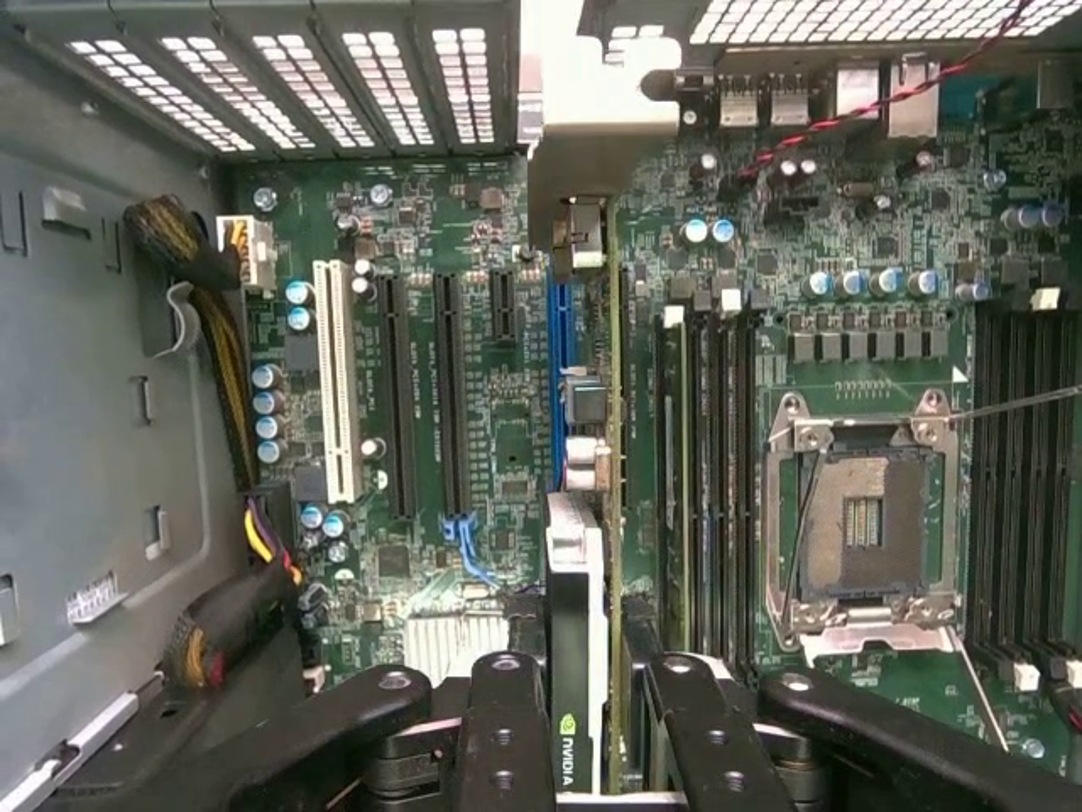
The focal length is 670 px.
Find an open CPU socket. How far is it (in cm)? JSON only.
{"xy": [863, 526], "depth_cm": 25.8}
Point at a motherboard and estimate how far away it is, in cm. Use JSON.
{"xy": [459, 252], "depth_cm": 24.4}
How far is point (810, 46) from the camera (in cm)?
20.7
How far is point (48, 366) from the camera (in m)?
0.151
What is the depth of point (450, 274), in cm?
23.8
